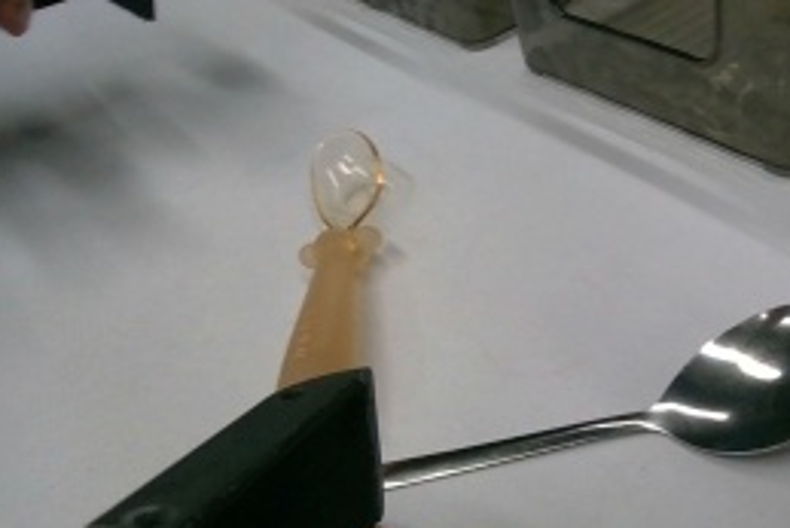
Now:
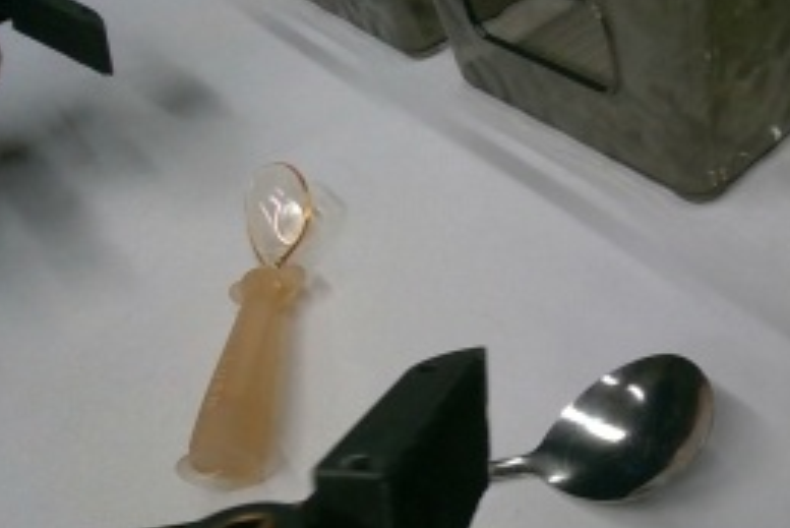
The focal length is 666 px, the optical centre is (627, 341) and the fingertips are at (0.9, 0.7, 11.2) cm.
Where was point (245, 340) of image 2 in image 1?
[324, 298]
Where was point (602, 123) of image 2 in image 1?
[688, 99]
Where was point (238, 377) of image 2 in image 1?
[321, 333]
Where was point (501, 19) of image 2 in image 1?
out of view
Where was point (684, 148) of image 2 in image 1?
[780, 120]
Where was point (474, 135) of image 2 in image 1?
[543, 117]
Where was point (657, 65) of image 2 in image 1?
[767, 30]
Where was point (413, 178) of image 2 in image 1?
[484, 154]
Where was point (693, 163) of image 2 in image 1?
[788, 135]
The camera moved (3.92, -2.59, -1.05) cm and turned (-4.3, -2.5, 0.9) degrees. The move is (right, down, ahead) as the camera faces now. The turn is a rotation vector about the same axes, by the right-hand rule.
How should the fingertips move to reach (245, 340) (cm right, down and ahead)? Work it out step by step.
In image 1: (324, 298)
Lens distortion: small
Without the rotation = (324, 298) rotated by (4.3, 2.5, -0.9) degrees = (355, 253)
Parallax in x = 355 − 245 = 110 px
Pixels from centre = 355 − 627 = -272 px
Depth = (focal length × move right − pixels from centre × move ahead) / parallax = (666 × 3.92 − (-272) × (-1.05)) / 110 = (2610.72 − 285.6) / 110 = 2325.12 / 110 = 21.1 cm
Right of the camera = (x − centre x) × depth / focal length = (245 − 627) × 21.1 / 666 = -12.1 cm
Down from the camera = (y − centre y) × depth / focal length = (340 − 341) × 21.1 / 666 = 0.0 cm
Offset = (right, down, depth) − fingertips = (-12.1, 0.0, 21.1) − (0.9, 0.7, 11.2) = (-13.0, -0.7, 9.9) cm
Would the fingertips close on that exact spot? no
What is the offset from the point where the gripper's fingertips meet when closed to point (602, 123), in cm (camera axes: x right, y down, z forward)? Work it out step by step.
In image 1: (688, 99)
Lens distortion: small
Without the rotation = (688, 99) rotated by (4.3, 2.5, -0.9) degrees = (715, 38)
Parallax in x = 715 − 602 = 113 px
Pixels from centre = 715 − 627 = 88 px
Depth = (focal length × move right − pixels from centre × move ahead) / parallax = (666 × 3.92 − 88 × (-1.05)) / 113 = (2610.72 − (-92.4)) / 113 = 2703.12 / 113 = 23.9 cm
Right of the camera = (x − centre x) × depth / focal length = (602 − 627) × 23.9 / 666 = -0.9 cm
Down from the camera = (y − centre y) × depth / focal length = (123 − 341) × 23.9 / 666 = -7.8 cm
Offset = (right, down, depth) − fingertips = (-0.9, -7.8, 23.9) − (0.9, 0.7, 11.2) = (-1.8, -8.5, 12.7) cm
Would the fingertips close on that exact spot? no
